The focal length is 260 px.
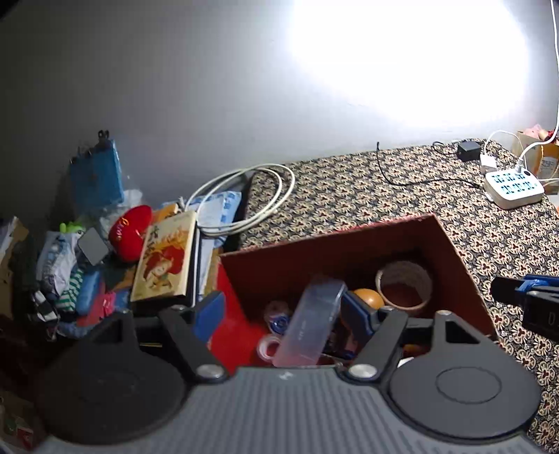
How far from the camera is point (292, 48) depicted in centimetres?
47.2

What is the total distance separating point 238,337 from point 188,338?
26.6 centimetres

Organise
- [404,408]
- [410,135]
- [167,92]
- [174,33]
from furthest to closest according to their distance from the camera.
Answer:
[410,135] > [167,92] > [174,33] > [404,408]

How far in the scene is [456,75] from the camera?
18.66 inches

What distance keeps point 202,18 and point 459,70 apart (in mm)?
638

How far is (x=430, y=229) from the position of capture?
0.999ft

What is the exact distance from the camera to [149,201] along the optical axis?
0.753 meters

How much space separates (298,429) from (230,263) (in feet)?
0.962

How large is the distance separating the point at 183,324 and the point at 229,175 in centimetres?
66.0

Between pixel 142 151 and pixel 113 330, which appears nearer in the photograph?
pixel 113 330

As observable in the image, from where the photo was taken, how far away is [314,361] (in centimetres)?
29.0

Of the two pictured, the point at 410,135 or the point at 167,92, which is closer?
the point at 167,92

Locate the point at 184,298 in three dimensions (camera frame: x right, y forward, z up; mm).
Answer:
(-183, 426, -118)

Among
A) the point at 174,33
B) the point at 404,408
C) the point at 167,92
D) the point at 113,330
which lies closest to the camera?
the point at 404,408

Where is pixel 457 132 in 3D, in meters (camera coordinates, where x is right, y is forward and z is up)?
(0.479, 0.585, 0.282)

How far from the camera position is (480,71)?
44.9 cm

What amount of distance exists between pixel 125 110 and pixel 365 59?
0.622m

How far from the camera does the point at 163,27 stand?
0.409 meters

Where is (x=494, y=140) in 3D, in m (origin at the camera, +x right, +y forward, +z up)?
(0.624, 0.566, 0.276)

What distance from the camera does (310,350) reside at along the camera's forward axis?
295 millimetres

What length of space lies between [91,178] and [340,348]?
779 millimetres

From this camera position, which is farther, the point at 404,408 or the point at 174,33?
the point at 174,33

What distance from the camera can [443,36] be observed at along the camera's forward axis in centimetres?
40.9
